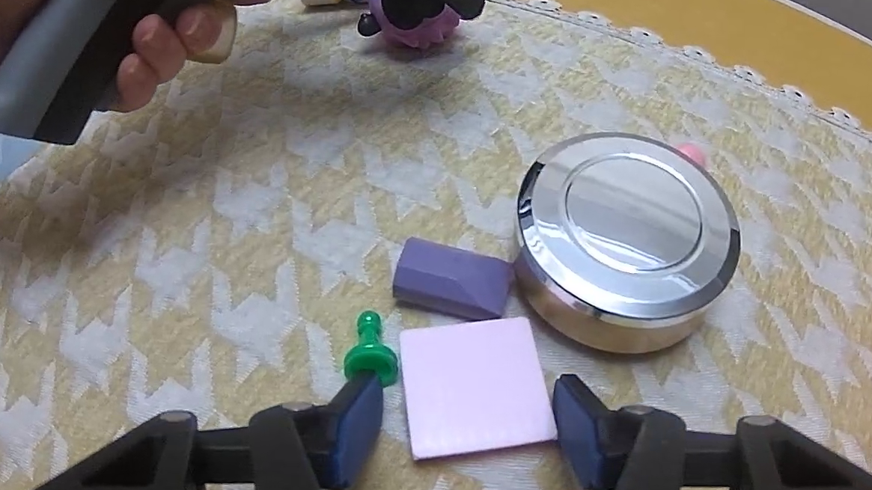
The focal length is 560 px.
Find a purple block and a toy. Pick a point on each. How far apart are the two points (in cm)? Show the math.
Purple block: pixel (454, 278), depth ≈ 18.1 cm
Toy: pixel (415, 22), depth ≈ 26.6 cm
Gap in the image plane ≈ 12.8 cm
Depth gap = 26.6 - 18.1 = 8.5 cm
Total distance = √(gap in the image plane² + depth gap²) = √(12.8² + 8.5²) = 15.4 cm
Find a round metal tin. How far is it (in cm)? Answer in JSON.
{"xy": [629, 239], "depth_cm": 16.9}
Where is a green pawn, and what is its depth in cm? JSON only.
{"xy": [370, 353], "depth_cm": 16.1}
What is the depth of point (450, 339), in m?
0.17
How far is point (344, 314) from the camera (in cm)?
18.6
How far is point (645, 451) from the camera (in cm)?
8.1
